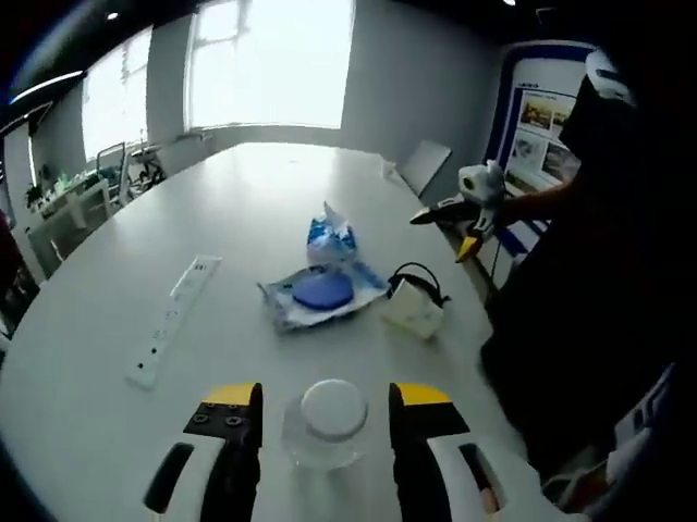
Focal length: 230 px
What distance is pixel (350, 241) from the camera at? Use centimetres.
48.2 cm
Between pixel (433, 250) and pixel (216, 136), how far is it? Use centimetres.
258.8 cm
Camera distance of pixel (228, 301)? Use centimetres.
36.4 cm
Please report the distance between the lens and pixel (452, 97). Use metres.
1.409 m
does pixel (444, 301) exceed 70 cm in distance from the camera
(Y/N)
N
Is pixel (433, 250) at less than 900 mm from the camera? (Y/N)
Y
